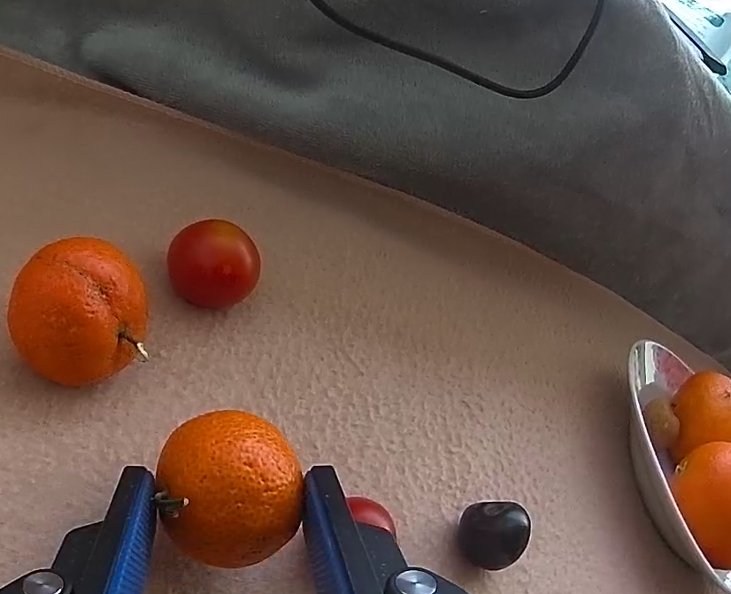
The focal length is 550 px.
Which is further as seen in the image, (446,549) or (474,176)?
(474,176)

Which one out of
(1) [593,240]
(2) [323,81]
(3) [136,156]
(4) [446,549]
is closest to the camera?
(4) [446,549]

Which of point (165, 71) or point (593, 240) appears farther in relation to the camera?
point (593, 240)

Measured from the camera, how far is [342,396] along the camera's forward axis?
188 mm

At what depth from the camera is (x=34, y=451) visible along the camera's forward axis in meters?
0.113

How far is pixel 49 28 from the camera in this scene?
207 mm

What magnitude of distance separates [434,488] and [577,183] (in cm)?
19.1

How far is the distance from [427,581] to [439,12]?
0.231 meters

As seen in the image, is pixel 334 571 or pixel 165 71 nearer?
pixel 334 571

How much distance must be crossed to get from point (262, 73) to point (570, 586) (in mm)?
258

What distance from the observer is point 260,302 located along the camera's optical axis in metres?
0.197

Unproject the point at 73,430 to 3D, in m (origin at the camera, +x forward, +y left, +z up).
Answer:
(0.124, 0.075, -0.035)

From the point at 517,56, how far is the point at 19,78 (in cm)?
23.6

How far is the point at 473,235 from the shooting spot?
316 millimetres

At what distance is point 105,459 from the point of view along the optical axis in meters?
0.124

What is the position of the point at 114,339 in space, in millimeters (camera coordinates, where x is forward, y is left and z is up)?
(127, 63, -10)

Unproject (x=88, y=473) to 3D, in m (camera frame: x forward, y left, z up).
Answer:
(0.119, 0.068, -0.044)

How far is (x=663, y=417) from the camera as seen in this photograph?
27.9 cm

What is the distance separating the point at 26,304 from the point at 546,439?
218 mm

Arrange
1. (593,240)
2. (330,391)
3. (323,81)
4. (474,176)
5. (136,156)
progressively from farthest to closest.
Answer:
(593,240), (474,176), (323,81), (136,156), (330,391)

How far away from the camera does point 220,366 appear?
0.168 m

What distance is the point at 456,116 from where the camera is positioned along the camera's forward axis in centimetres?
25.6

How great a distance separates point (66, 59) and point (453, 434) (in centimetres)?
24.2
